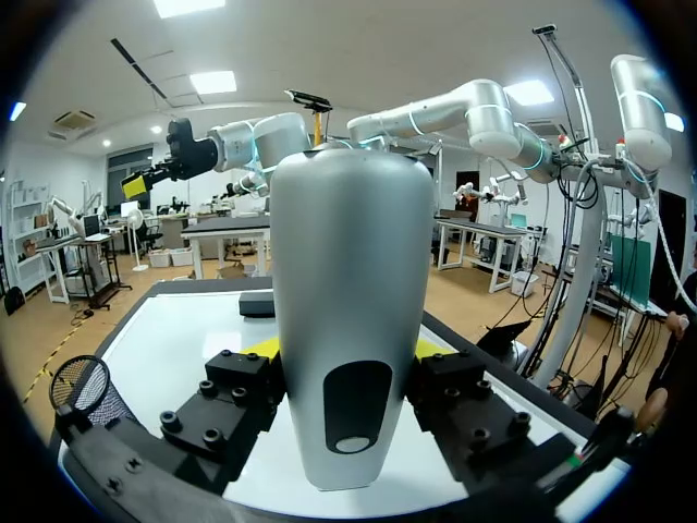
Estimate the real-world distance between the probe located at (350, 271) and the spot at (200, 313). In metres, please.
about 0.46 m
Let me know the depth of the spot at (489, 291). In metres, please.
about 2.49 m
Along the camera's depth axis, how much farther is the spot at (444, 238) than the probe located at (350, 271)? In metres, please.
about 3.27 m
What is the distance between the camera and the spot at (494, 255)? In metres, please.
about 3.20 m
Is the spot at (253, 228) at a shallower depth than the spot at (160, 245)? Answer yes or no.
yes
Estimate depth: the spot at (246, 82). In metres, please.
about 2.23 m
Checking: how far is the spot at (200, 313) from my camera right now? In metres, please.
about 0.39 m
